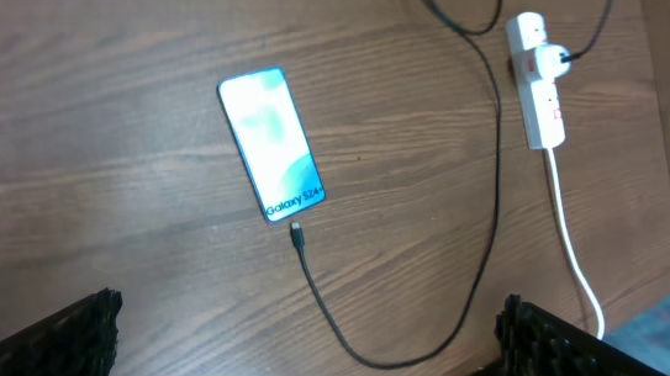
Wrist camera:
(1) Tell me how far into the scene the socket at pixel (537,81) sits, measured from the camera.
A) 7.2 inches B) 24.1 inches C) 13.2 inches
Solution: B
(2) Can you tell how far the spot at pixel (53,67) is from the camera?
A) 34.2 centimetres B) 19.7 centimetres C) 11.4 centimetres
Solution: A
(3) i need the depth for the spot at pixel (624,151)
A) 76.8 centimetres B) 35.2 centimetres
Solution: A
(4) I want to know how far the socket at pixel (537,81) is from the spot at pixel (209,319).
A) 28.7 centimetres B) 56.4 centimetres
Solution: B
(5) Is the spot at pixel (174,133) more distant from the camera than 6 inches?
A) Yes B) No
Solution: A
